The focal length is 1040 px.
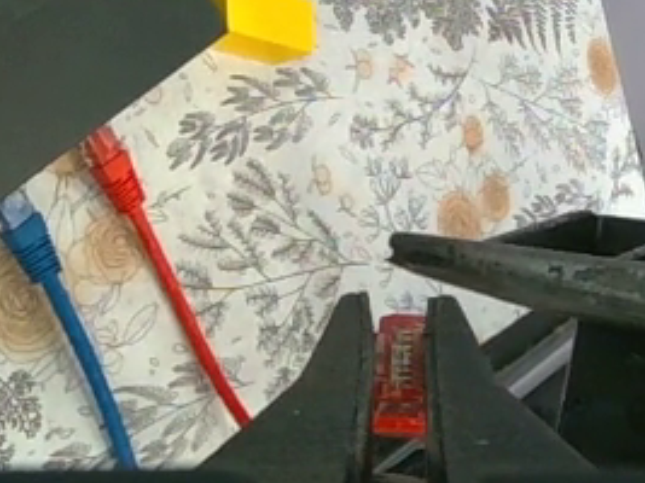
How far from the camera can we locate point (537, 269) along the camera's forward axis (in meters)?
0.162

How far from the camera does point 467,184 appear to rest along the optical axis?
0.567 metres

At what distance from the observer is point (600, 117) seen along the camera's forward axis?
2.264 feet

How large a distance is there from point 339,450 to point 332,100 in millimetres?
414

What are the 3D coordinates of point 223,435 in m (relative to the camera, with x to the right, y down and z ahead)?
(-0.038, 0.077, 0.428)

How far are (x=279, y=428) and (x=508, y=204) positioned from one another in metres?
0.512

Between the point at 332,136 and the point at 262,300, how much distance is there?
9.1 cm

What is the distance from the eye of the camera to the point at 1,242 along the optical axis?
1.188ft

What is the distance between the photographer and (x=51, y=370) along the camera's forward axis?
37.5 cm

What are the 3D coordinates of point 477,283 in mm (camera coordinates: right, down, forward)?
(25, 7, 165)

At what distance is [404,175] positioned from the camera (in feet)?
1.740

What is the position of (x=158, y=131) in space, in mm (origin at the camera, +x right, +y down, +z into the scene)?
(-64, -44, 419)

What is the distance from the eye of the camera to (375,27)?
20.69 inches

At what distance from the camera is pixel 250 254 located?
1.467 feet

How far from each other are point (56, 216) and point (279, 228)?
110mm

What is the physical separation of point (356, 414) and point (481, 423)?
0.012 meters

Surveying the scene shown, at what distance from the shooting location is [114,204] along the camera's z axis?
0.398m
